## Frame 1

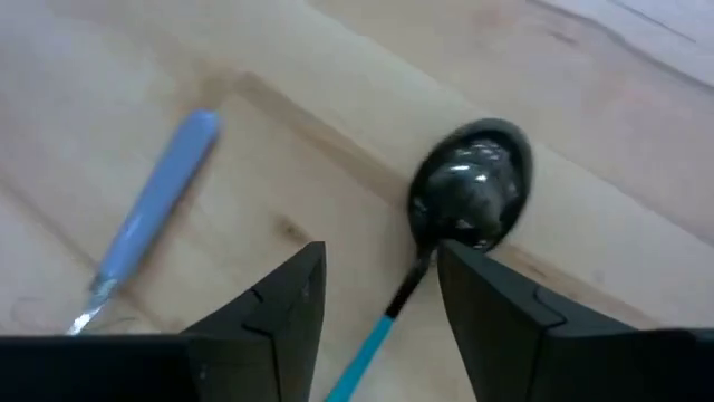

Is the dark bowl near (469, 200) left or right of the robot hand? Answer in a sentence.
To line up with the dark bowl near (469, 200), the gripper must shift right.
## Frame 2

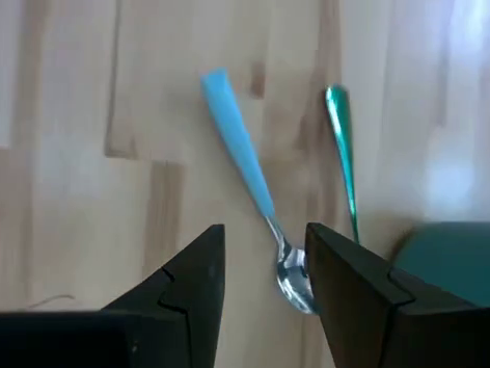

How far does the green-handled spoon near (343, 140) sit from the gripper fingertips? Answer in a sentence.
The separation between the fingertips and the green-handled spoon near (343, 140) measures 5.3 in.
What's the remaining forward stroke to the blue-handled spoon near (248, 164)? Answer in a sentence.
The approach depth from the fingertips to the blue-handled spoon near (248, 164) is about 3.8 in.
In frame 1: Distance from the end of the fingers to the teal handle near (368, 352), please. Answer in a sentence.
From the end effector fingertips to the teal handle near (368, 352) it is 2.3 in.
